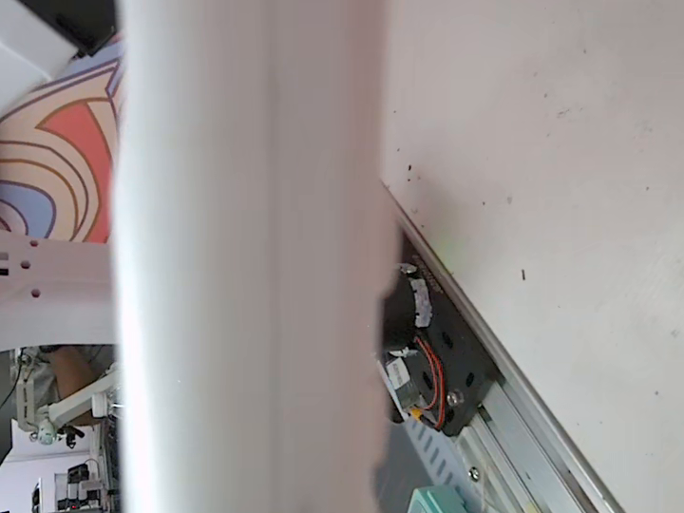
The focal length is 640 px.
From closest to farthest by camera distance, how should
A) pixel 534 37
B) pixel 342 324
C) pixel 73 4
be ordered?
pixel 342 324 < pixel 73 4 < pixel 534 37

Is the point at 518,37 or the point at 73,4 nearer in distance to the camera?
the point at 73,4

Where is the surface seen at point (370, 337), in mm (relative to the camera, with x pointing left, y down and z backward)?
(-2, 6, -52)

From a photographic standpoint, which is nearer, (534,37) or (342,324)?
(342,324)

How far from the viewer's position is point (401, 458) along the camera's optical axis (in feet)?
1.803

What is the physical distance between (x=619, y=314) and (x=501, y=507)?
0.153 metres

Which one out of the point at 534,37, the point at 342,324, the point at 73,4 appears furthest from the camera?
the point at 534,37

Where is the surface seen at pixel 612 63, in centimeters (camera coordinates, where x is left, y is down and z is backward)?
(-13.4, -9.0, -36.9)

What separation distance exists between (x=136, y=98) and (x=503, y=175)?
1.365 feet

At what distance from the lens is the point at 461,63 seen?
0.487 meters

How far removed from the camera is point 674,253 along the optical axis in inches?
13.16

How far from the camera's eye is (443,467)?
1.616ft

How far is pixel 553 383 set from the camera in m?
0.400

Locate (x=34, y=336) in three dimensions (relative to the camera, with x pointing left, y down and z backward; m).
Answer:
(0.176, 0.043, -0.339)

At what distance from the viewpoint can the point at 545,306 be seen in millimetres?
407

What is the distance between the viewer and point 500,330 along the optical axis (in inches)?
17.49

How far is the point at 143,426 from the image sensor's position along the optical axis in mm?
48

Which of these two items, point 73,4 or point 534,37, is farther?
point 534,37

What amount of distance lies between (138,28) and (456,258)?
45.2 centimetres

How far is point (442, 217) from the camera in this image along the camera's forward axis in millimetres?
504

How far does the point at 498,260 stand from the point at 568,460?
126 millimetres

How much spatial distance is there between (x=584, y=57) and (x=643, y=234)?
0.100m

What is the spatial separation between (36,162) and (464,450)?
515 millimetres
